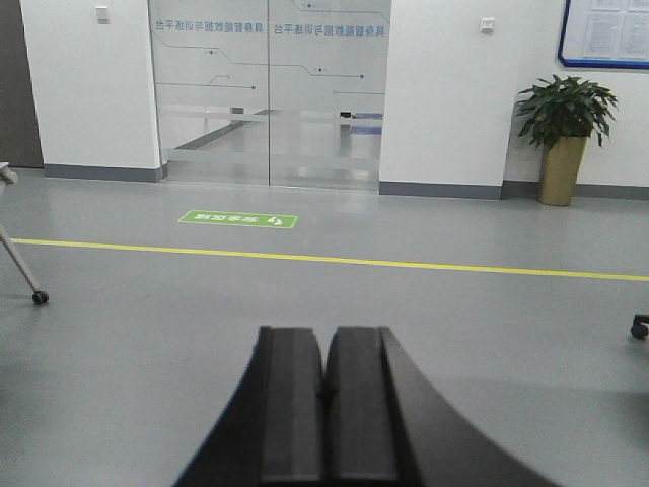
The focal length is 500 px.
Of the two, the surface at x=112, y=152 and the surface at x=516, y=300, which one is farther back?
That's the surface at x=112, y=152.
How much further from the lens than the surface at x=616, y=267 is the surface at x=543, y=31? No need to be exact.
My estimate is 1.1 meters.
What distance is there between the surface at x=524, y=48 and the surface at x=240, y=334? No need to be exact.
About 3.2 meters.
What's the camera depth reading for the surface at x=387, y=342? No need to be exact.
Somewhere near 0.1 meters.
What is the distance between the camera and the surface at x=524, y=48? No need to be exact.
The camera is 3.8 meters from the surface at x=524, y=48.
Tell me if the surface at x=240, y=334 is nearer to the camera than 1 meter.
Nope.
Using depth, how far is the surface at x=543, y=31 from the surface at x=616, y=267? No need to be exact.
They're about 2.0 meters apart.
